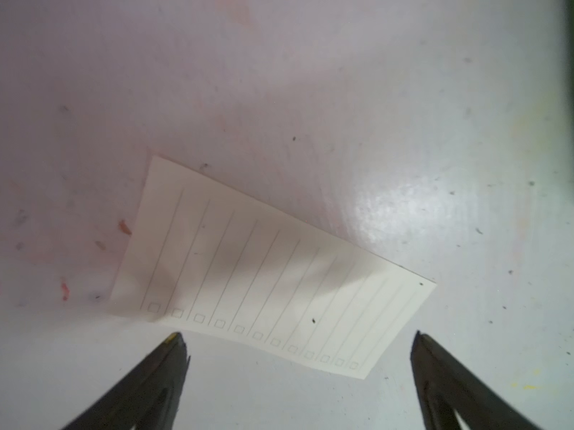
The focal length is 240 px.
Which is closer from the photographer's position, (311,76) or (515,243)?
(311,76)

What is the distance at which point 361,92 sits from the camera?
84mm

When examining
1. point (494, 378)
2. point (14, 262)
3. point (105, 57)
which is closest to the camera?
point (105, 57)

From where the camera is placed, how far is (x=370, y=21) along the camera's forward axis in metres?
0.077

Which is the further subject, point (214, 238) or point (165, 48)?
point (214, 238)

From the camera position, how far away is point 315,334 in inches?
5.04

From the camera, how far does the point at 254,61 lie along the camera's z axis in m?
0.079

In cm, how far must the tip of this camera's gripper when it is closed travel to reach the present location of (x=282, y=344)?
3.7

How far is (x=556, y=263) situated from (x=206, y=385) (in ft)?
0.655

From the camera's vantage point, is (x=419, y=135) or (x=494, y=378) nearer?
(x=419, y=135)

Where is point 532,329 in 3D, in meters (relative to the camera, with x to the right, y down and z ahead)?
(0.151, 0.066, 0.143)

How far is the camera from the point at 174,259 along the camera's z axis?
4.10 inches

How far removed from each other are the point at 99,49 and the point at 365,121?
3.48 inches

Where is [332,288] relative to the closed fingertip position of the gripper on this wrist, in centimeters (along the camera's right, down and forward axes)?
(1.8, -1.5, 2.2)

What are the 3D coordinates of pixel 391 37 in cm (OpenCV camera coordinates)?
(3.5, -5.6, 7.9)

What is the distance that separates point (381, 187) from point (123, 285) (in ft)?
0.382

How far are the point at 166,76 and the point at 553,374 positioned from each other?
0.928 feet

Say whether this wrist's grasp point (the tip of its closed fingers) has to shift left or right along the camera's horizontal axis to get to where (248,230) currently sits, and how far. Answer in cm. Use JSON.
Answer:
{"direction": "left", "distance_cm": 2.0}

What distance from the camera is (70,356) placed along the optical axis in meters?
0.119

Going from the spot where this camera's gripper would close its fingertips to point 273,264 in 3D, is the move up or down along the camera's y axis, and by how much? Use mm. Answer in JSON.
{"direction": "up", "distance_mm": 28}

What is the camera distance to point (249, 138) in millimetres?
88

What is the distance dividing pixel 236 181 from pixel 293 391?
12.3cm

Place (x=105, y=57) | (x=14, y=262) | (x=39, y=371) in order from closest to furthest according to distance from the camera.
(x=105, y=57), (x=14, y=262), (x=39, y=371)

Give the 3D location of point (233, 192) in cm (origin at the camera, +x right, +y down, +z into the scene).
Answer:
(-2.1, -0.8, 9.5)

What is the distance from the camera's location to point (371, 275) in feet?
0.382

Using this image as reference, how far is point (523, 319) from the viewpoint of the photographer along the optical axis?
13.8 cm

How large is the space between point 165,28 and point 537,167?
154 mm
